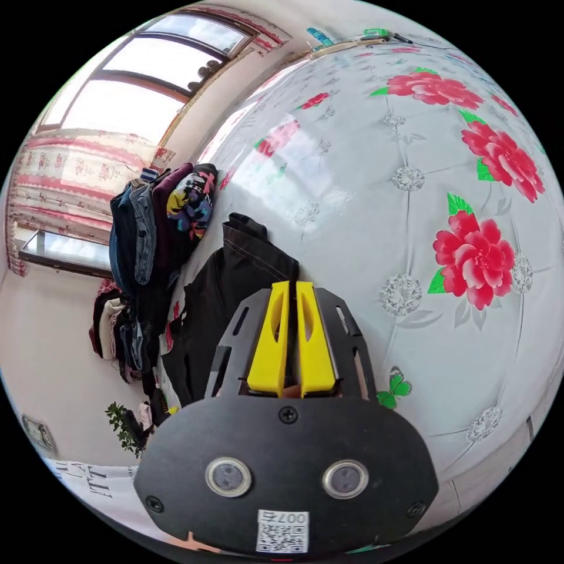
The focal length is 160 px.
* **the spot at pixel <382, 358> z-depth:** 13.5 cm
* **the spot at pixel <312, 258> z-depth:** 21.1 cm
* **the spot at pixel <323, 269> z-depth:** 19.8 cm
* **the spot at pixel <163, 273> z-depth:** 60.7 cm
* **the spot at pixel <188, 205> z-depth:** 42.1 cm
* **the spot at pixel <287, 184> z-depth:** 27.1 cm
